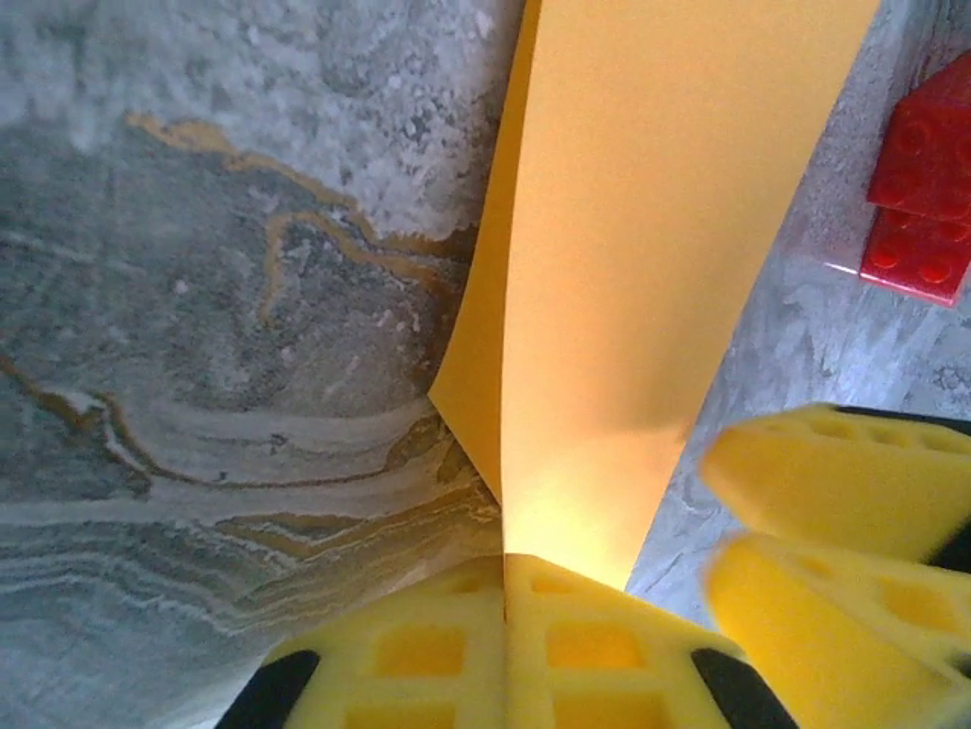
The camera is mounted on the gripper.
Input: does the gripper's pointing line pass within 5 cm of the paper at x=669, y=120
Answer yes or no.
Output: no
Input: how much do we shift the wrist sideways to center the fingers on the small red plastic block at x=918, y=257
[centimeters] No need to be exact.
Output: 15 right
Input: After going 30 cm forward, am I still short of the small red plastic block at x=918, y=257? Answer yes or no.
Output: no
